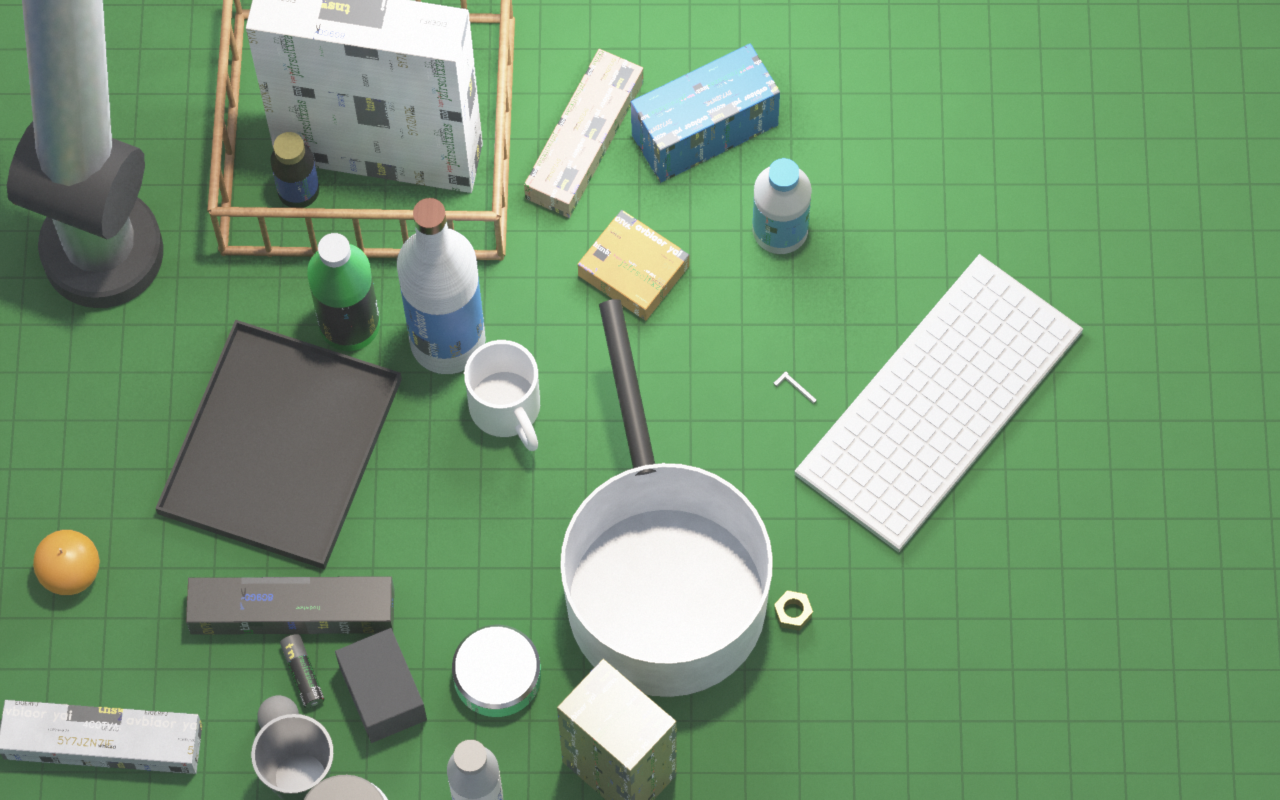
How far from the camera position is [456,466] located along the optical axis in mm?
3642

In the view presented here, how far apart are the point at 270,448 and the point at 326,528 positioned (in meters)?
0.103

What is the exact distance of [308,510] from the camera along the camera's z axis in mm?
3623

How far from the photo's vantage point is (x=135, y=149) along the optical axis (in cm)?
354.2

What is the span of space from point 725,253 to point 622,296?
0.397 feet

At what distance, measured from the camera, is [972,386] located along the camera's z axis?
365.3cm

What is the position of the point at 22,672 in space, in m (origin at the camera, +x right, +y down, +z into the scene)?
(-0.599, 0.264, 3.566)

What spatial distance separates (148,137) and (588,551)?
64.3cm

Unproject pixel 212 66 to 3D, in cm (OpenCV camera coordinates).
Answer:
(-44.3, -34.6, 381.1)

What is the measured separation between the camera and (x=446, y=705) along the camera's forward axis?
355.0cm

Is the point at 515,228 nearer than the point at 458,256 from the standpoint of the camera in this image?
No

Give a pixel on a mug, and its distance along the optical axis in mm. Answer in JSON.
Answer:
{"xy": [504, 391], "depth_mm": 3668}

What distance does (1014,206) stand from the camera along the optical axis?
12.282ft

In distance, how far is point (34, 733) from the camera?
350.5 cm

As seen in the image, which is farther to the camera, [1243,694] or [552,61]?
[552,61]

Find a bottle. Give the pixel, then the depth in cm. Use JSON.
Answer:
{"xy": [781, 207], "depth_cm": 363.5}

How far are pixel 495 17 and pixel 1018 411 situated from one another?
0.685 meters

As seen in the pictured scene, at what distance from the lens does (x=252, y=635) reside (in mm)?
3578
